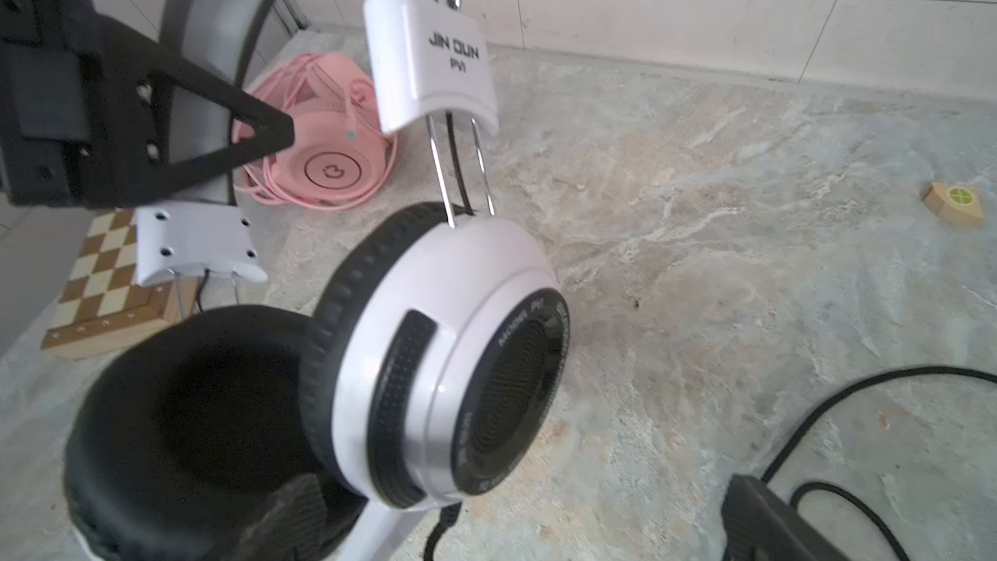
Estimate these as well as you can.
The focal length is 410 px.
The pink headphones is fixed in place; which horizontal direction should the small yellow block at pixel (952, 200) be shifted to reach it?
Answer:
left
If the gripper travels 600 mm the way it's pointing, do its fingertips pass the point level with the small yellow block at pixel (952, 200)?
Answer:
Yes.
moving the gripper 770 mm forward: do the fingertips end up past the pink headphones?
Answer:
Yes.
